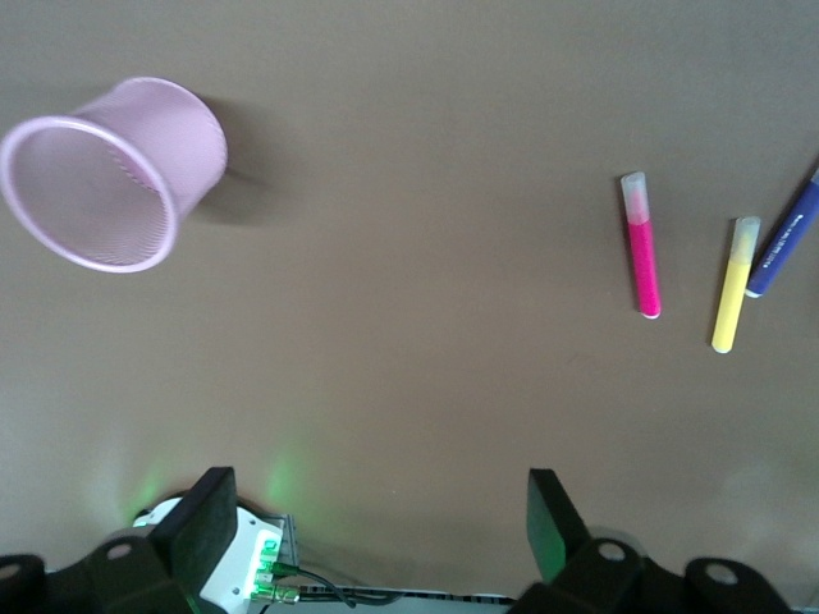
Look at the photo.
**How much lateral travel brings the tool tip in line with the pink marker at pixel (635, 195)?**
right by 166 mm

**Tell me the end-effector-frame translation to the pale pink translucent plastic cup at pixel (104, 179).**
left by 192 mm / up by 135 mm / forward by 170 mm

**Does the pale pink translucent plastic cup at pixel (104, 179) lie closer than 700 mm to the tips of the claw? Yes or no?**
yes

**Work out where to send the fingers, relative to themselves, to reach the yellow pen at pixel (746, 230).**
right by 253 mm / up by 104 mm / forward by 204 mm

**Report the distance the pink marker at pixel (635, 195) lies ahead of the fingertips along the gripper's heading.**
194 mm

